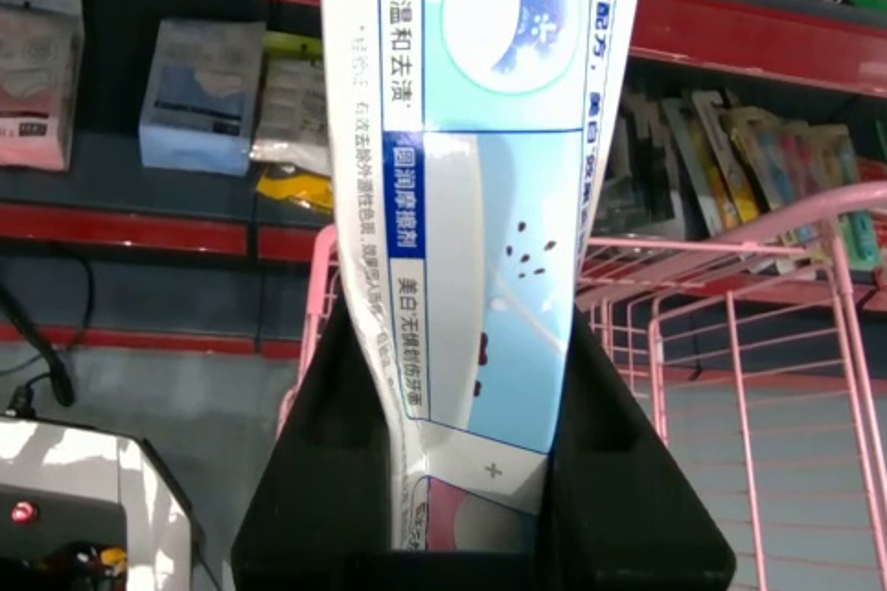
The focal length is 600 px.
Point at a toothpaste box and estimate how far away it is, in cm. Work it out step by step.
Location: (205, 70)
Edge pixels: (148, 88), (254, 100)
Size in the image = √((254 - 148)² + (100 - 88)²) = 107 px
Actual size ≈ 10.9 cm
Depth = focal length × actual size / size in the image = 600 × 10.9 / 107 = 61.1 cm
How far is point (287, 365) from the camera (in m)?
1.122
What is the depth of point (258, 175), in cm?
66.8
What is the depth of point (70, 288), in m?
1.006
